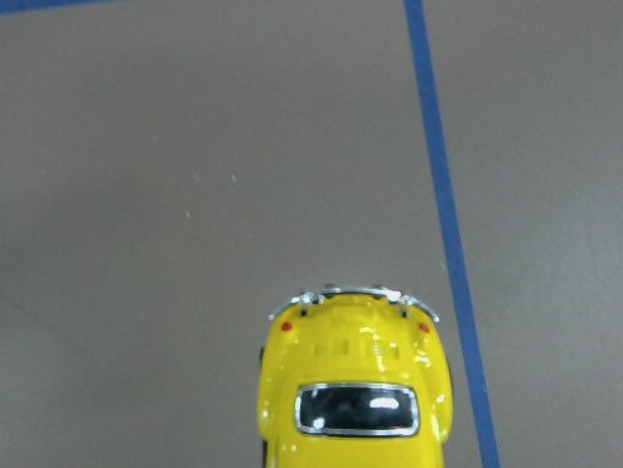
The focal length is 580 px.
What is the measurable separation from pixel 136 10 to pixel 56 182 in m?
0.10

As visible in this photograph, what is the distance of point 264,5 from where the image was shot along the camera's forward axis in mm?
311

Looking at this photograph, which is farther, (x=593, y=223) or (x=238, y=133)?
(x=593, y=223)

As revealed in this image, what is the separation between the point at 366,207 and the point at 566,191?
0.12 m

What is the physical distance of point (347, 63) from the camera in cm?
31.6

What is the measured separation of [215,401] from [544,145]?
230 millimetres

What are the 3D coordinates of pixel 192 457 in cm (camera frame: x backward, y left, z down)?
(-31.3, 6.4, 12.0)

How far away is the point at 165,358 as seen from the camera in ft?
1.02

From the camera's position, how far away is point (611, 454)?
337mm

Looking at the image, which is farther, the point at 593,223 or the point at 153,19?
the point at 593,223

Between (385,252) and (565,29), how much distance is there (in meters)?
0.16

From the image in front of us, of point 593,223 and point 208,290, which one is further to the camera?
point 593,223

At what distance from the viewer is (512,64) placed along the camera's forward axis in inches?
12.77

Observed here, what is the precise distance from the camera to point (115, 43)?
1.005ft

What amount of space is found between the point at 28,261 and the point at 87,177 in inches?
2.12

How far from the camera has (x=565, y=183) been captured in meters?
0.33

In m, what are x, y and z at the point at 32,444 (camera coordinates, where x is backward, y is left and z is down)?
(-0.304, 0.147, 0.111)

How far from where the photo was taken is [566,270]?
0.33m

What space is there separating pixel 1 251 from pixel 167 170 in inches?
3.76

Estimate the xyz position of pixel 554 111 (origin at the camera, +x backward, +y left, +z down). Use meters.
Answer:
(-0.328, -0.136, -0.069)

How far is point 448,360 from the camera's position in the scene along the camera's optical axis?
32.3cm
